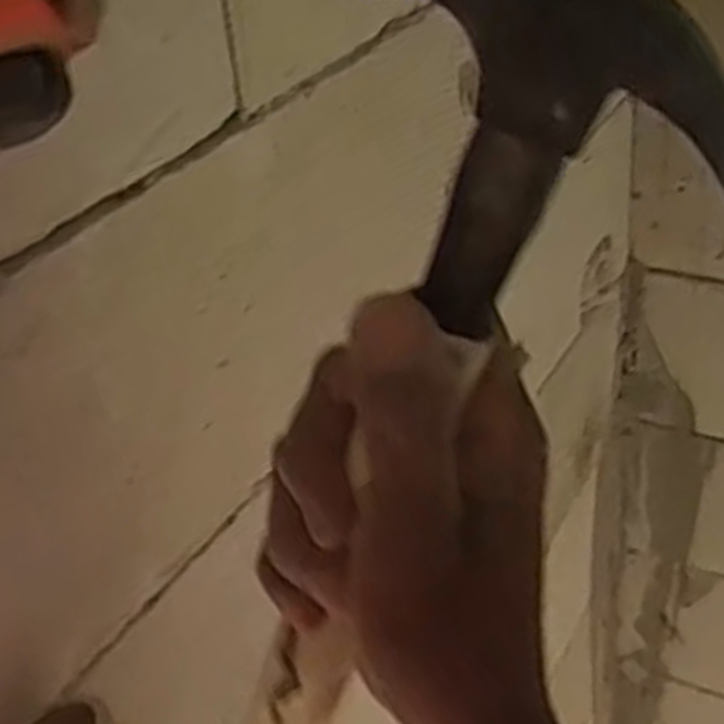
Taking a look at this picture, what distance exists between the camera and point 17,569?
1.570 feet

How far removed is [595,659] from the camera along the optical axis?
4.903ft

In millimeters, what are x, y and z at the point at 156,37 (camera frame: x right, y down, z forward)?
(-89, -140, 491)

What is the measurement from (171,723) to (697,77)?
57.2 cm

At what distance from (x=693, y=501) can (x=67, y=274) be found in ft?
3.522

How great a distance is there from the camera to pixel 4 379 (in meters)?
0.452

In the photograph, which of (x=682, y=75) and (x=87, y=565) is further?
(x=87, y=565)

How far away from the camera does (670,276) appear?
4.314ft

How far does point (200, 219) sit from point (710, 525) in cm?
102.1

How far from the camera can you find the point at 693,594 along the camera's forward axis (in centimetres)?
146.6

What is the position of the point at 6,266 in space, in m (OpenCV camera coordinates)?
(-0.137, -0.037, 0.440)

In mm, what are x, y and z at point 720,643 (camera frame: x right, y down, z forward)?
(469, 369, 1481)

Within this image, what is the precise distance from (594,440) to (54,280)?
3.124 ft

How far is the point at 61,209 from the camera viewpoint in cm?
45.8

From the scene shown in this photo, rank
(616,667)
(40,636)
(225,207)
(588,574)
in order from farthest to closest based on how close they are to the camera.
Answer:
(616,667) → (588,574) → (225,207) → (40,636)

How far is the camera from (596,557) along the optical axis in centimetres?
147.4

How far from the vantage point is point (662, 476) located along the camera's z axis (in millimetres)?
1383

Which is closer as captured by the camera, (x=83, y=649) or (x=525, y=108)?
(x=525, y=108)

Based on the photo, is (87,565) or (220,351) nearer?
(87,565)

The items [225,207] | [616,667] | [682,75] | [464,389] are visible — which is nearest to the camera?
[682,75]

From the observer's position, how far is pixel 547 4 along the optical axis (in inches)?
9.15

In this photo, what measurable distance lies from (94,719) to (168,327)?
177 mm

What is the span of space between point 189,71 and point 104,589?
0.241 m
